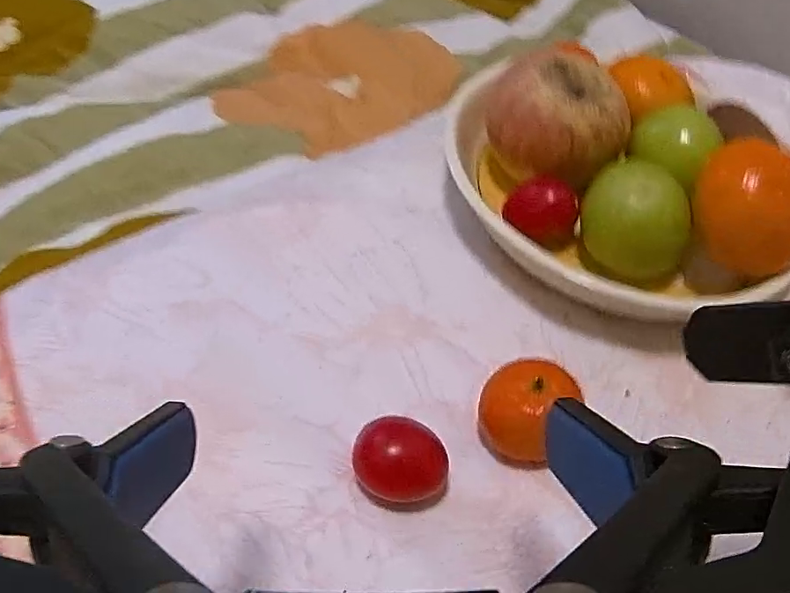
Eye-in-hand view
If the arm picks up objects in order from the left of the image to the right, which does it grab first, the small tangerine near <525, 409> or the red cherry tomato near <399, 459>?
the red cherry tomato
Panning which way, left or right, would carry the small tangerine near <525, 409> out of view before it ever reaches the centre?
left
